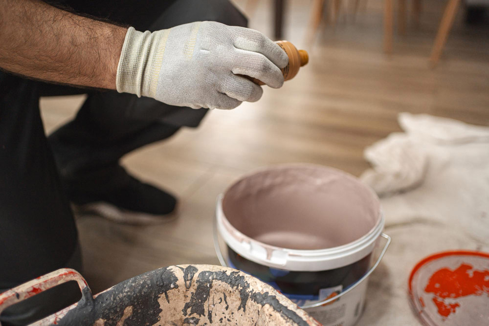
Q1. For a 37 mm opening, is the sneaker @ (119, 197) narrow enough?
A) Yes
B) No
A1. B

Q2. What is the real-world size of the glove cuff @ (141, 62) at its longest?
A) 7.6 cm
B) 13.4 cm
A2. A

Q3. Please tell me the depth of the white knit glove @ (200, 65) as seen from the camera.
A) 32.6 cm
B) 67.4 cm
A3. B

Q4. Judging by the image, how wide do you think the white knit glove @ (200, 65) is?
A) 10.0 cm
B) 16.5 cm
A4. A

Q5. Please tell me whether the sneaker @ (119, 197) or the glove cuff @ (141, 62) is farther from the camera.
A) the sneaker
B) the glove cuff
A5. A

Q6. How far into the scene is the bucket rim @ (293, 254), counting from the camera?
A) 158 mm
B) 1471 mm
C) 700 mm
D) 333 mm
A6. C

